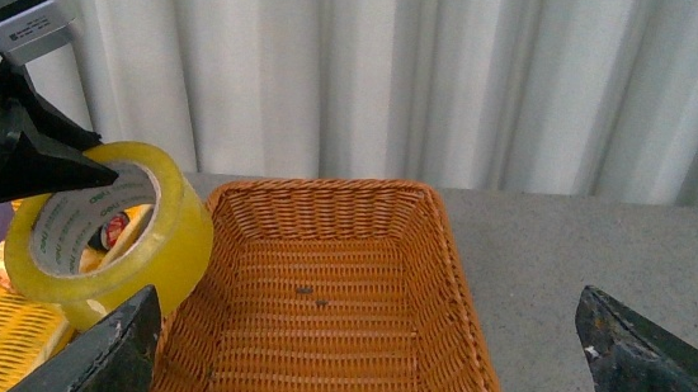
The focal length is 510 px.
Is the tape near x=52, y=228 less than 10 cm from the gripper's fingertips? No
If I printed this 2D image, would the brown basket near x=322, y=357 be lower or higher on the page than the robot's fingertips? Lower
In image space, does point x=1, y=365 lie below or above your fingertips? Below
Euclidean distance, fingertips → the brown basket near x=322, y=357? 346 mm
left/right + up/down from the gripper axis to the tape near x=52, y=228 173 mm to the left / 110 mm down
